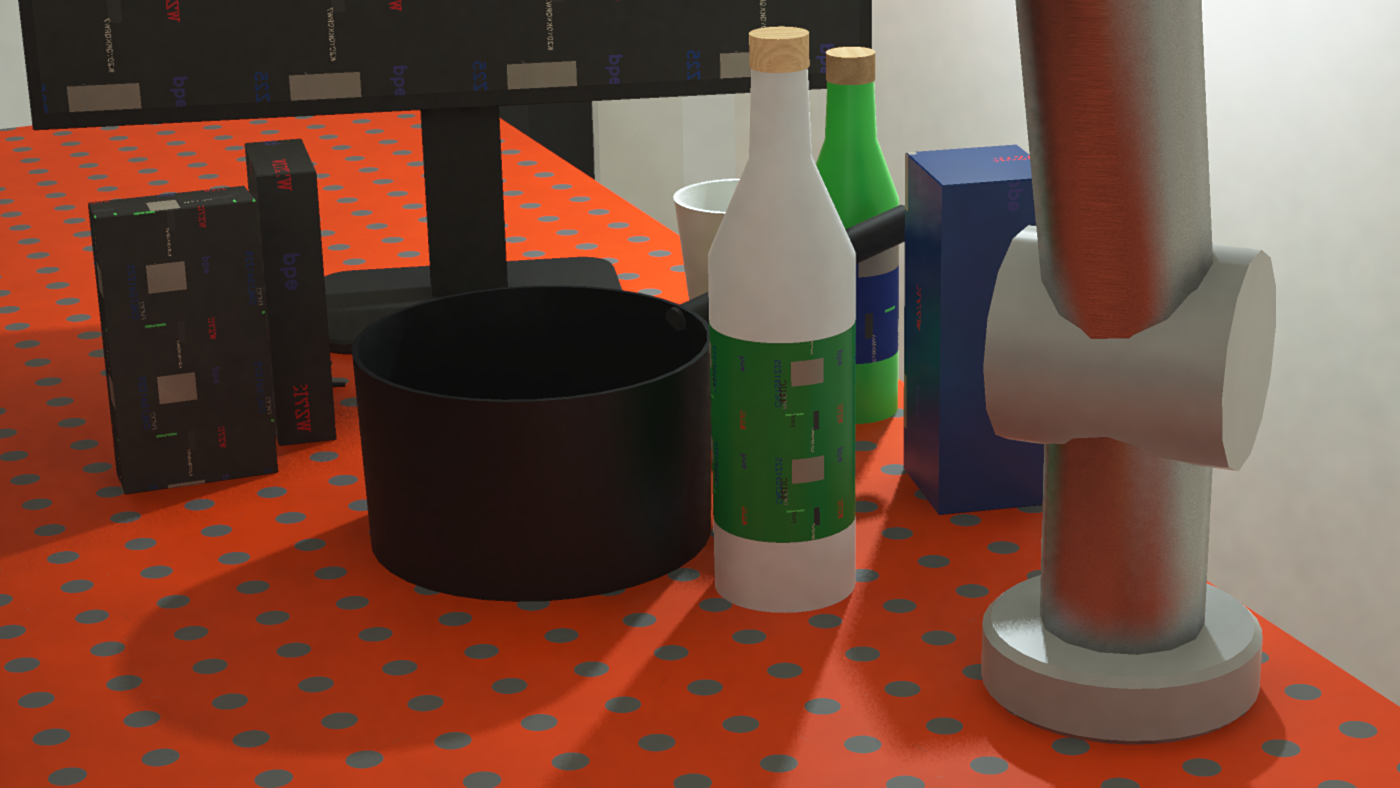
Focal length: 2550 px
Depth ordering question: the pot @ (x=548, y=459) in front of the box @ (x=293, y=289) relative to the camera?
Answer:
yes
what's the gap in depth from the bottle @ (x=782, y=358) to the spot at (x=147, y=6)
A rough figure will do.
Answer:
0.4 metres
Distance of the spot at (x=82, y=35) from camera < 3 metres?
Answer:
yes
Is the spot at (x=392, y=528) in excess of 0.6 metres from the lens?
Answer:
yes
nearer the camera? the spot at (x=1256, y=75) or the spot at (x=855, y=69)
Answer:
the spot at (x=855, y=69)
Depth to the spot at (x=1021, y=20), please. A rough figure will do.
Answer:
1.1 metres
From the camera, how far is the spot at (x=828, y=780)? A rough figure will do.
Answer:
1.2 metres
